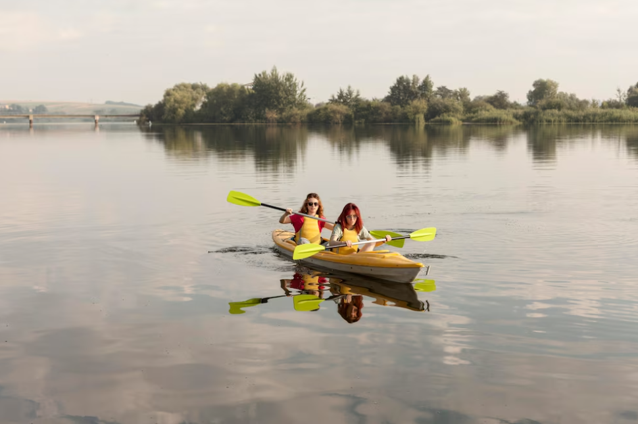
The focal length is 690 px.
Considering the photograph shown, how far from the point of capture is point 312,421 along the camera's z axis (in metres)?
6.14

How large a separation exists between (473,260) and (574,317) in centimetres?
363

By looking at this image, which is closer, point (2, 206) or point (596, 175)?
point (2, 206)

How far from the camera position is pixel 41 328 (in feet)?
29.1

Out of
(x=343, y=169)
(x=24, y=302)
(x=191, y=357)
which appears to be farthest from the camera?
(x=343, y=169)

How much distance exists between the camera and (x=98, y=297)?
10.4 meters

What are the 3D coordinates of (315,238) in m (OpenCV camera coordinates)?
(-0.07, 0.52, 13.30)

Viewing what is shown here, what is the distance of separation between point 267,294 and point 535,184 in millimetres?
16336

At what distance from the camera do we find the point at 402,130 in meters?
77.2

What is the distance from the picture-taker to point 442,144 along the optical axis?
48750 millimetres

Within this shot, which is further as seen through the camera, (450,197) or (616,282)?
(450,197)

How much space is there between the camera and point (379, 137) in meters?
62.2

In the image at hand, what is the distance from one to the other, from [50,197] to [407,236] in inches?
550

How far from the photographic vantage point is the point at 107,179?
2838cm

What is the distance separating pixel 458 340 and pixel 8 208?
621 inches

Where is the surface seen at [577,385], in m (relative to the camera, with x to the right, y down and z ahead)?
(2.53, 1.69, 6.71)

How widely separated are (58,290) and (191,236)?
188 inches

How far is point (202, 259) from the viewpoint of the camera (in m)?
13.1

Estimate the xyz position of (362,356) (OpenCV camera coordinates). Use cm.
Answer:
(48, 161, 763)

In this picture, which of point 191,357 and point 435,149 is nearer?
point 191,357

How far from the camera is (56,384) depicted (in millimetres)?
7000

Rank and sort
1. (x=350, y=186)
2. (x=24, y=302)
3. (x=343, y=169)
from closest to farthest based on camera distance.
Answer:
(x=24, y=302)
(x=350, y=186)
(x=343, y=169)

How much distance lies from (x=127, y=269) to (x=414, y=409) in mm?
7359
